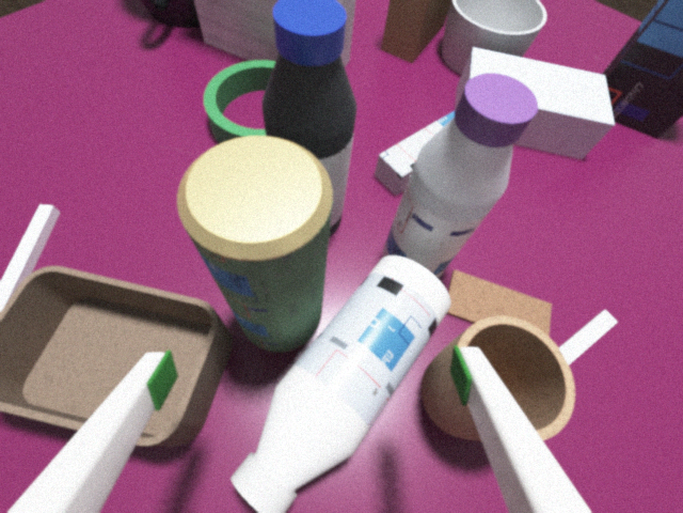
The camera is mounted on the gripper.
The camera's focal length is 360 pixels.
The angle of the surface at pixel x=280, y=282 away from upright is 0°.
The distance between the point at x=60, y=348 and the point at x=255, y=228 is 7 inches.
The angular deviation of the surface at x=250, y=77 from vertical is 0°.
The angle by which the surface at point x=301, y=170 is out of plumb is 90°.
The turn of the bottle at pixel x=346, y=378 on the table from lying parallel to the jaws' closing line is 51°.
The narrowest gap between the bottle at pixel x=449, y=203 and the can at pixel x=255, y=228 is 2 inches.
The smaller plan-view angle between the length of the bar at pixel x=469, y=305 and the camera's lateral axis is 20°.
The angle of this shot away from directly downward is 28°.
